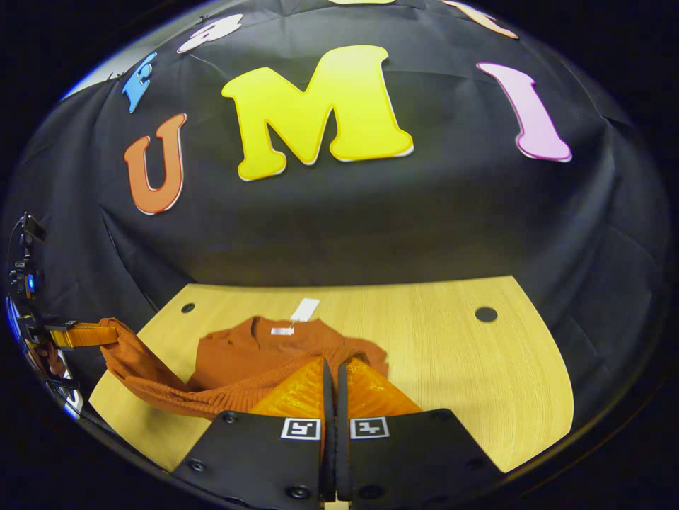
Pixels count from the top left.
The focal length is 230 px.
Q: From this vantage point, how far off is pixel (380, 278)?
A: 22.5 inches
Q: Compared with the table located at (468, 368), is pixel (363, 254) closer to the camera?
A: nope
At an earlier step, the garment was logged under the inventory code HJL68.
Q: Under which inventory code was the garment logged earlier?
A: The garment was logged under the inventory code HJL68.
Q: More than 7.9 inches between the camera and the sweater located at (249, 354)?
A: yep
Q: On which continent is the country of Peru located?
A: Peru is located in South America.
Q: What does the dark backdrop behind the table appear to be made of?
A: The dark backdrop appears to be made of fabric.
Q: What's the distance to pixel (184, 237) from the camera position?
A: 21.6 inches
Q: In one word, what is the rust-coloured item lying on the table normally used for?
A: Wearing
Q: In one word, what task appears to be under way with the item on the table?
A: Folding
